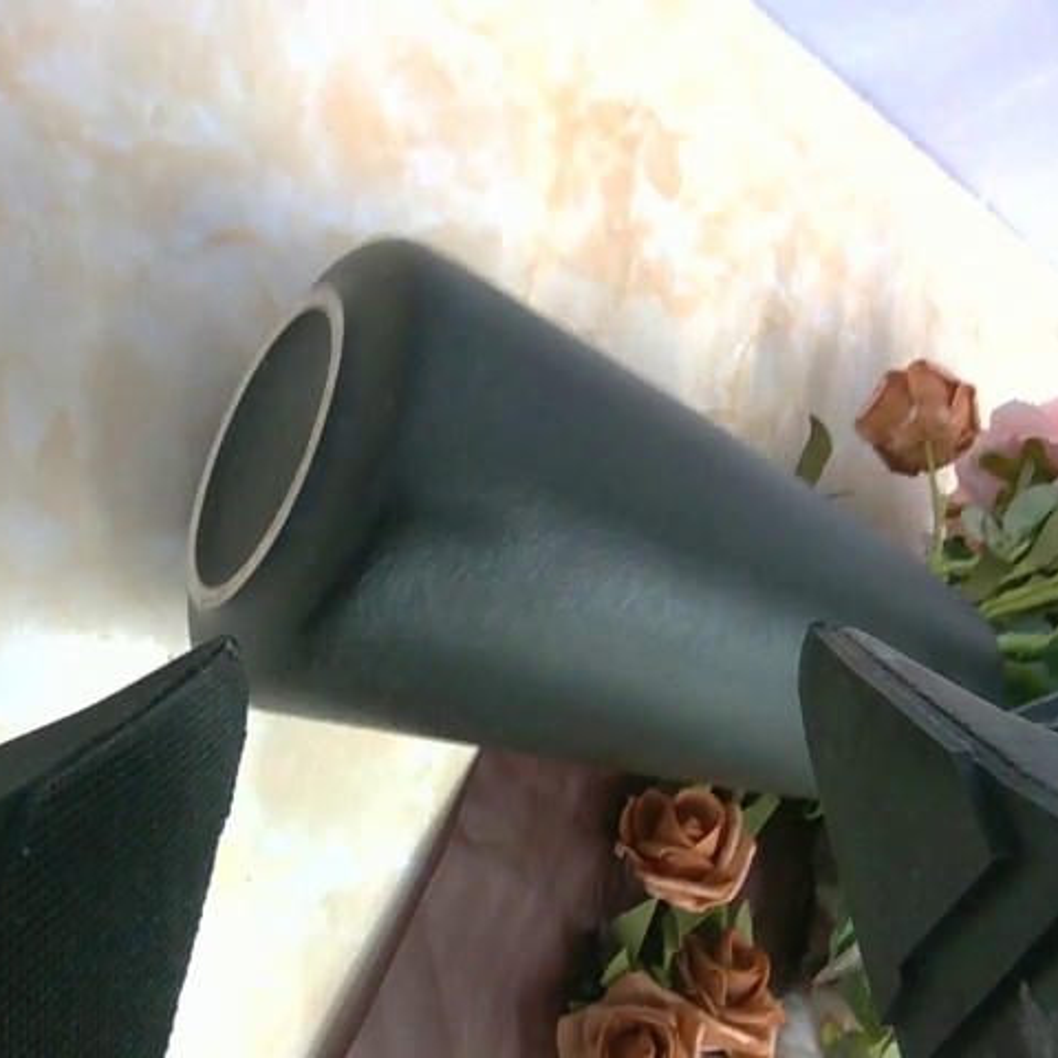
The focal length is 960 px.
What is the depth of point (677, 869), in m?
0.339
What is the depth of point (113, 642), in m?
0.216
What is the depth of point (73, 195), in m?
0.201
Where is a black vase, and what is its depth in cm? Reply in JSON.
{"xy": [510, 563], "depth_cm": 16.8}
